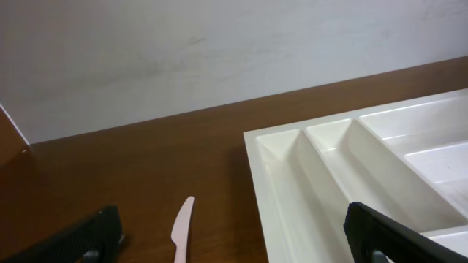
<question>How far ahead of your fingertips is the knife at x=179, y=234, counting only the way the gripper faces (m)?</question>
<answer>0.140 meters</answer>
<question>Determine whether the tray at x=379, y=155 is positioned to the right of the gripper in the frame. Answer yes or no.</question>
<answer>yes</answer>
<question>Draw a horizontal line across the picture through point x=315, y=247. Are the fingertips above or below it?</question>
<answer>above</answer>
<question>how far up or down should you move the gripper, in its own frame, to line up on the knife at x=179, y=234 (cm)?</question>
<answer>17.6 centimeters down</answer>
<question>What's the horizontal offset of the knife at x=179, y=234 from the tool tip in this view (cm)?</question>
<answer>6.9 centimeters left</answer>
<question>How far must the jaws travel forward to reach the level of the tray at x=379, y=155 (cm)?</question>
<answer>19.6 centimeters</answer>
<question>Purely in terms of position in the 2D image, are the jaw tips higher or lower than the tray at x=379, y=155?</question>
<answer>lower</answer>
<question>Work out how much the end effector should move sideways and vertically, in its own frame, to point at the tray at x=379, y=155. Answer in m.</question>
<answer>0.192 meters right, 0.093 meters down</answer>
